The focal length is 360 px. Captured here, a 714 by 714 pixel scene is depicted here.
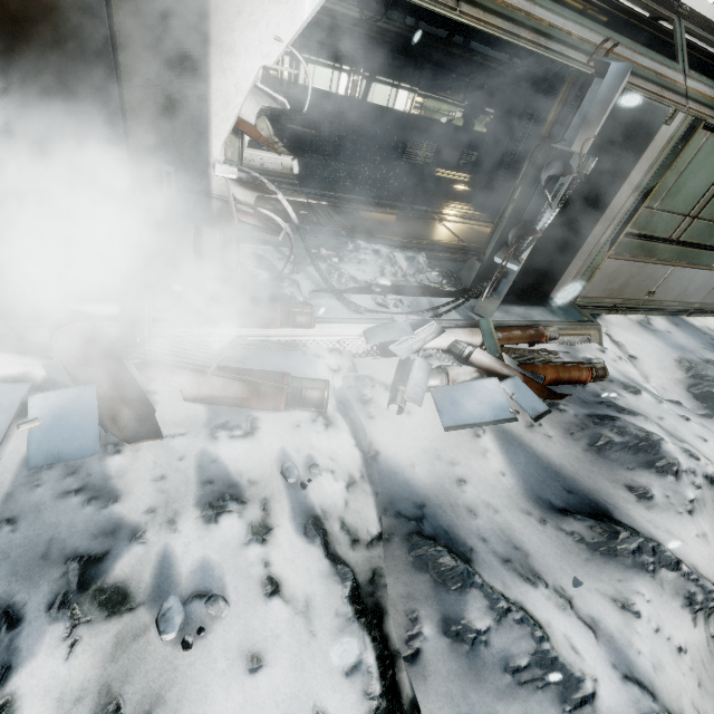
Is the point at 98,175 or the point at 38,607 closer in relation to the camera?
the point at 38,607

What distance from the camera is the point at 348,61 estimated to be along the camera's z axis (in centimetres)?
972

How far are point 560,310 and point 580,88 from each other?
2928 millimetres

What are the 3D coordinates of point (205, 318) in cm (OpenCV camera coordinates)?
(-144, -37, 339)

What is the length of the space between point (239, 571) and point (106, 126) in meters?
3.47

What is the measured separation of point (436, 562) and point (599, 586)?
4.22ft

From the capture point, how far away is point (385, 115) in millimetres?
10891

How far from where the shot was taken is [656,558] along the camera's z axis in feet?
8.82

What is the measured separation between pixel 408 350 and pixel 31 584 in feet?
10.4

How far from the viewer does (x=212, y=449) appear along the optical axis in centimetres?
259

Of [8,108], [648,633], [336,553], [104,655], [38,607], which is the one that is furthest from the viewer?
[8,108]

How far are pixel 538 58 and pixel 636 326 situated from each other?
336 inches

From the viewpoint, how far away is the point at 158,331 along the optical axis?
3293 millimetres

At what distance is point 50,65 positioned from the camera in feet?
8.53

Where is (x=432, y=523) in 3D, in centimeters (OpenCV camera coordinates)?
(59, 131, 281)

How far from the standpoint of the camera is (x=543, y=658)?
217cm

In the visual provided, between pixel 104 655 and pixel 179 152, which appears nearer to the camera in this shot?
pixel 104 655

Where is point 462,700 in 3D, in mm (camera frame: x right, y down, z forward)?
(636, 2070, 2154)

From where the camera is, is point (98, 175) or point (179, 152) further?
point (98, 175)

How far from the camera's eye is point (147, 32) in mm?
2340

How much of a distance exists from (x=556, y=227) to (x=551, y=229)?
0.07 meters

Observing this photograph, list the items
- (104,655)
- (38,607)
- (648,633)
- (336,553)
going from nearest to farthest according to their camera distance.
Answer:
(104,655) < (38,607) < (336,553) < (648,633)

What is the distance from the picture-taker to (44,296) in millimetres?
3006
